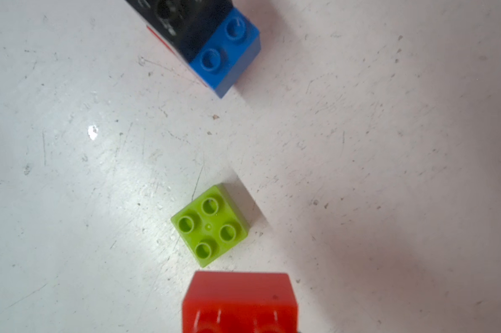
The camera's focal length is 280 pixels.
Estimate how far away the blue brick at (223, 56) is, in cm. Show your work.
True size ≈ 3.2 cm
Edges: (204, 81), (251, 23)
Size in pixels = sqrt((251 - 204)^2 + (81 - 23)^2) = 75 px
Distance from the camera = focal length * true size / size in pixels = 280 * 3.2 / 75 = 11.9 cm
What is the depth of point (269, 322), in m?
0.080
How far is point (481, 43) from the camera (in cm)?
15.2
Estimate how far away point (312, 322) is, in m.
0.172
